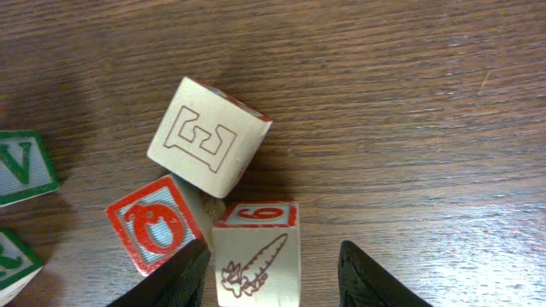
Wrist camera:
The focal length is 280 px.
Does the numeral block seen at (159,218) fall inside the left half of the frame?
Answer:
yes
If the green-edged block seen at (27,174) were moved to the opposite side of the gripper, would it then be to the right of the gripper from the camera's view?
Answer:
yes
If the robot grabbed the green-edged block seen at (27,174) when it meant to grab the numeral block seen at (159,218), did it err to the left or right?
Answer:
left
